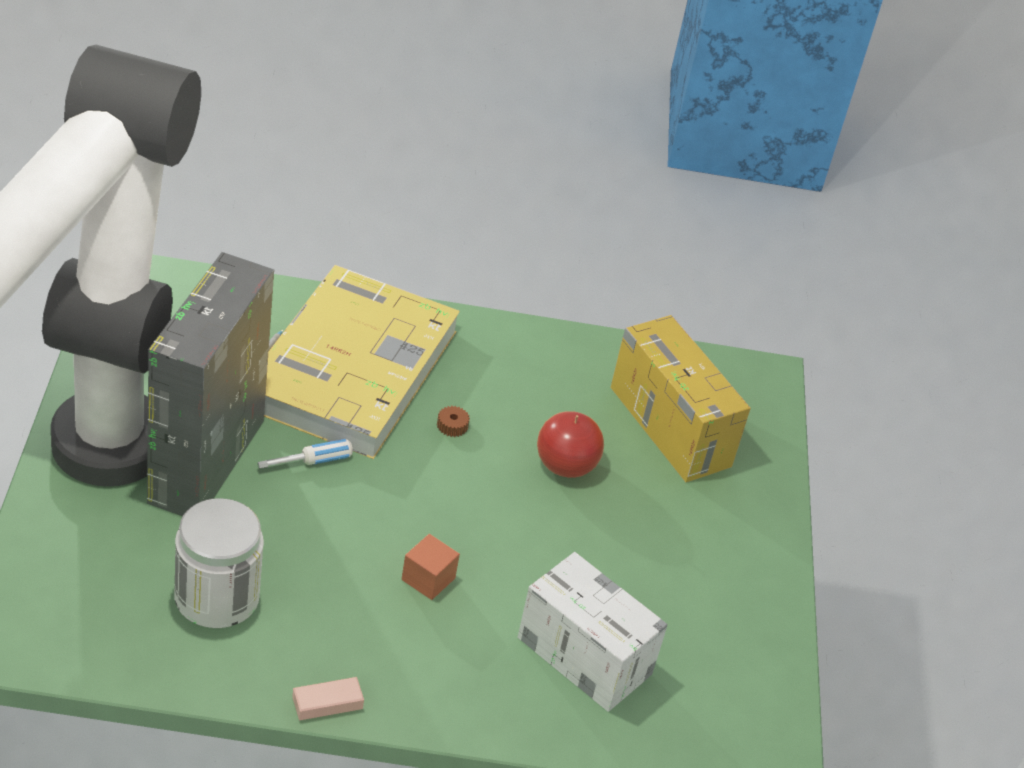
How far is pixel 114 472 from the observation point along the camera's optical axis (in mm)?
1955

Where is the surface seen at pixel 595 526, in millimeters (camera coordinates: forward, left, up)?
(2029, -90, -153)

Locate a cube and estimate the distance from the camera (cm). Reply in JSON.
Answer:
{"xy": [430, 566], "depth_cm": 190.3}

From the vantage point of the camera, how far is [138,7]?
3.76 m

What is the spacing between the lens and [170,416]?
1.86 m

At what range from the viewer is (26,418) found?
114.94 inches

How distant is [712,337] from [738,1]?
1.994ft

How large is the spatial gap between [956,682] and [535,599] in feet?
3.83

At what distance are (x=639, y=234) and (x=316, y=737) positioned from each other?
6.005 ft

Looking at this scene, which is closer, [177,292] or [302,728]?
[302,728]

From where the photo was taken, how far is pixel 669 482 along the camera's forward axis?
6.864ft

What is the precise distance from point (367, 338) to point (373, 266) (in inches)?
45.82

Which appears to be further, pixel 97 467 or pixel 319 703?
pixel 97 467

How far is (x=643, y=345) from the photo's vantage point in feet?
6.91

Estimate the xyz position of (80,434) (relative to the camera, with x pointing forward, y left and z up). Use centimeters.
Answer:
(196.8, 45.0, -5.3)

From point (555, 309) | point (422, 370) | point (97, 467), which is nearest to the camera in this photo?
point (97, 467)

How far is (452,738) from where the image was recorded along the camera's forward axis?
5.922ft

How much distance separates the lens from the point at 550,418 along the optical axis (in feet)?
6.75

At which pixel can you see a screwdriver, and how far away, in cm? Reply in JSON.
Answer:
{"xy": [314, 454], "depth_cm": 202.3}
